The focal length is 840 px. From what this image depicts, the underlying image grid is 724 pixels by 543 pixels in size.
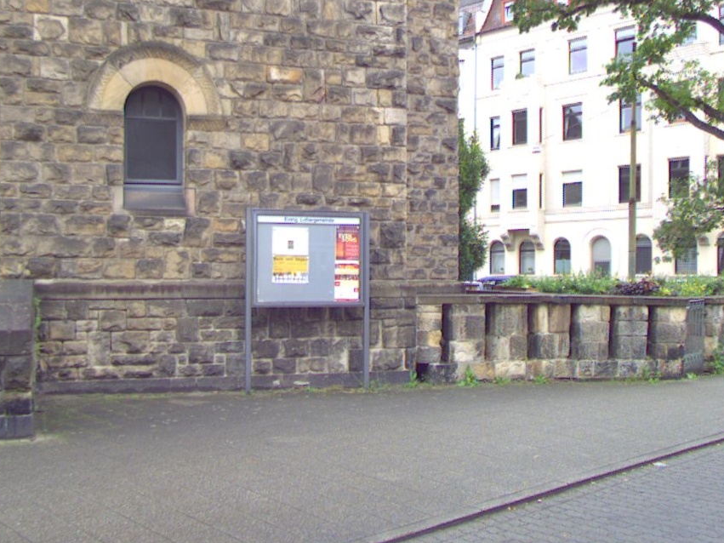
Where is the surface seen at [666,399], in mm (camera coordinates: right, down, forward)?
(3372, 1371, 9674)

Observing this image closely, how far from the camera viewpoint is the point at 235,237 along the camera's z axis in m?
9.60

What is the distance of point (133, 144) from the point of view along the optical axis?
426 inches

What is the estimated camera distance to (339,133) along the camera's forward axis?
33.1ft

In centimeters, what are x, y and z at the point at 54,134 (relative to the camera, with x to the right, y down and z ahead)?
(-332, -141, 888)

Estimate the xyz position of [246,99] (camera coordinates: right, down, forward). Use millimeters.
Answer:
(-1340, -1913, 9666)

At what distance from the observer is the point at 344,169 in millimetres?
10070

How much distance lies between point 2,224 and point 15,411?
279 cm

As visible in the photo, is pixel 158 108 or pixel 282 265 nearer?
pixel 282 265

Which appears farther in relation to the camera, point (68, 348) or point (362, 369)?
point (362, 369)

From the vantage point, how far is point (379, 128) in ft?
33.6

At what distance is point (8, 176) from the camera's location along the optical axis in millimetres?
8699

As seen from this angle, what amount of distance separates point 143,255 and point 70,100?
1.78 metres

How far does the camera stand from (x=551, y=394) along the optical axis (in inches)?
378

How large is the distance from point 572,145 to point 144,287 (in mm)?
42050

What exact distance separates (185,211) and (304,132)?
66.6 inches

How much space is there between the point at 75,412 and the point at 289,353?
8.98ft

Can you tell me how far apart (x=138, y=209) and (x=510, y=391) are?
465cm

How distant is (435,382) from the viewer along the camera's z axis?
34.0ft

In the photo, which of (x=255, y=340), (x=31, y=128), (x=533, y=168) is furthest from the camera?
(x=533, y=168)

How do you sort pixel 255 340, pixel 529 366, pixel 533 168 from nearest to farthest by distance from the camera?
pixel 255 340, pixel 529 366, pixel 533 168

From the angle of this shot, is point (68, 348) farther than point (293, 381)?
No

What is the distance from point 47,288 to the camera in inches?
345
